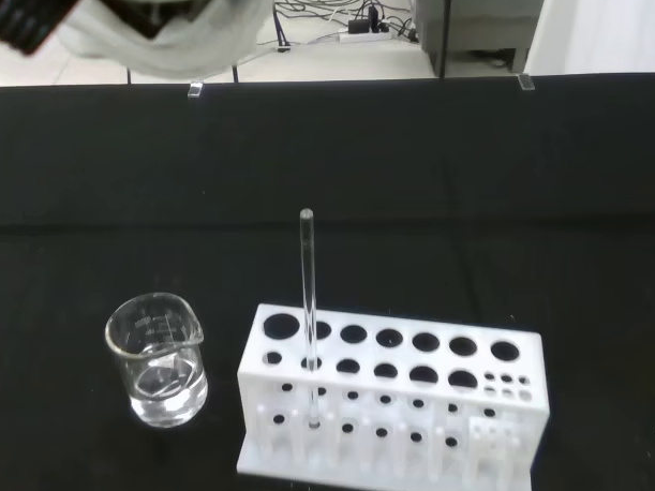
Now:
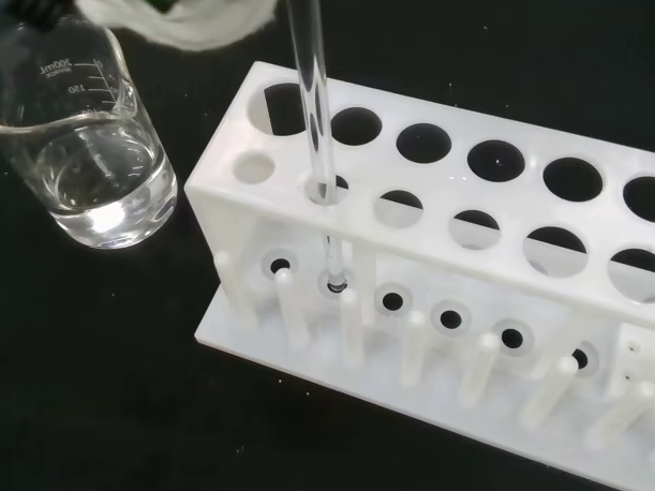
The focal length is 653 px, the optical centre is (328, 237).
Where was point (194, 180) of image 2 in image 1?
[241, 368]
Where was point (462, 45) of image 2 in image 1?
[358, 279]
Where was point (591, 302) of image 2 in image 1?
[443, 396]
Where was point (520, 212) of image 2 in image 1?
[404, 360]
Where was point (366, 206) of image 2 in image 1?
[332, 368]
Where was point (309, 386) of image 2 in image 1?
[309, 485]
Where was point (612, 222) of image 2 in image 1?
[446, 358]
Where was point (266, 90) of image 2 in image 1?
[268, 318]
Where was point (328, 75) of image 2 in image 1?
[283, 305]
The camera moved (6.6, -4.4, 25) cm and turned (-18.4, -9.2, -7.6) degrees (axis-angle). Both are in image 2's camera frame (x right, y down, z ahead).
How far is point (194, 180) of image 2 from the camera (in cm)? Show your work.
Match in image 1: (241, 368)
Lens distortion: small
With the camera's turn undone = (241, 368) rotated by (18.4, 9.2, 7.6) degrees = (345, 151)
Disparity in x = 345 - 194 = 151 px
Pixels from centre = 345 - 328 = 17 px
Depth = (focal length × move right - pixels from centre × move ahead) / disparity = (653 × 6.6 - 17 × 25) / 151 = (4309.8 - 425) / 151 = 3884.8 / 151 = 25.7 cm
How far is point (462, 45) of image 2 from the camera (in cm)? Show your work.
Match in image 1: (358, 279)
Lens distortion: small
With the camera's turn undone = (358, 279) rotated by (18.4, 9.2, 7.6) degrees = (476, 75)
Disparity in y = 75 - 45 = 30 px
Pixels from centre = 75 - 237 = -162 px
Depth = (focal length × move down - pixels from centre × move ahead) / disparity = (653 × (-4.4) - (-162) × 25) / 30 = (-2873.2 - (-4050)) / 30 = 1176.8 / 30 = 39.2 cm
